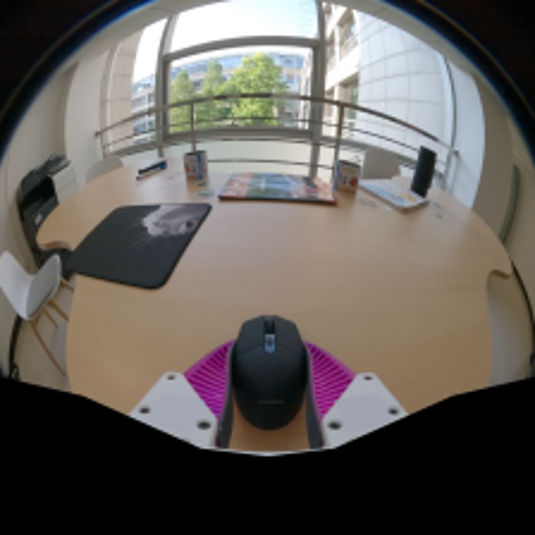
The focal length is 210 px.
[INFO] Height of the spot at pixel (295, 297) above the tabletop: 0.00 metres
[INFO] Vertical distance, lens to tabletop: 0.20 metres
